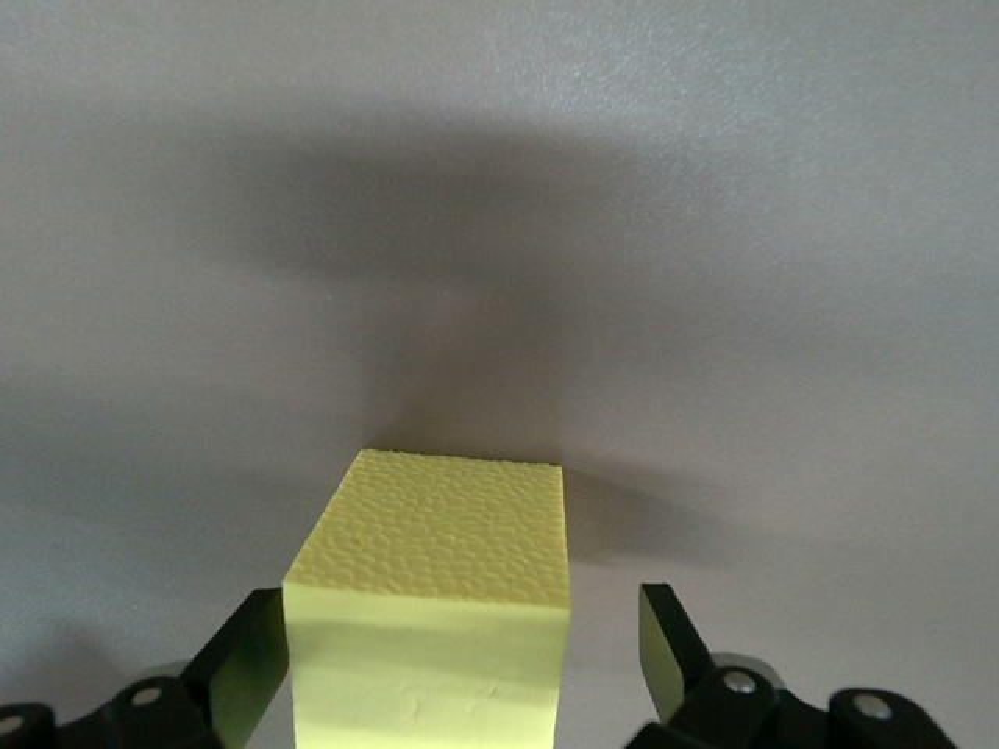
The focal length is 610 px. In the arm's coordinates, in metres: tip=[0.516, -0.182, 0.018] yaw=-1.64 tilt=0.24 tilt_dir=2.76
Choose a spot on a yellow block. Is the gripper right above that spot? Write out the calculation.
Yellow block: at (428, 578)
Going straight down, the gripper lands at: (463, 596)
Gap right in the picture ≈ -0.003 m
Gap up in the picture ≈ 0.030 m
Picture right, in the arm's axes = (cos(yaw), sin(yaw)) = (cos(-1.64), sin(-1.64)) = (-0.069, -0.998)
Picture up, in the arm's axes = (-sin(yaw), cos(yaw)) = (0.998, -0.069)
Move = gap right * picture right + gap up * picture up = -0.003 * (-0.069, -0.998) + 0.030 * (0.998, -0.069) = (0.030, 0.001) m
Goal = tip + move = (0.516, -0.182) + (0.030, 0.001) = (0.546, -0.181) m
Distance to move = sqrt(0.030^2 + 0.001^2) = 0.030 m
Lined up (within 0.02 m)? 0.030 >= 0.02, so no
